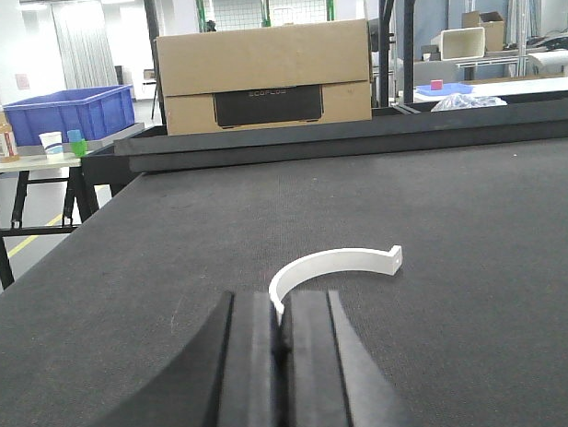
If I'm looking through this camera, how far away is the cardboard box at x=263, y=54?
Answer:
Approx. 0.983 m.
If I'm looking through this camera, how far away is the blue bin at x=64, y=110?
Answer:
Approx. 1.577 m.
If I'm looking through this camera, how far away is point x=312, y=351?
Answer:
Approx. 0.088 m.
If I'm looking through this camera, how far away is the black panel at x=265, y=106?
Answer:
Approx. 1.017 m.
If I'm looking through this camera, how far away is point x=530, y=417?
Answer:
Approx. 0.301 m.
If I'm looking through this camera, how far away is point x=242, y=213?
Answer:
Approx. 0.724 m.
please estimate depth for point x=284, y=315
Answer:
Approx. 0.100 m.
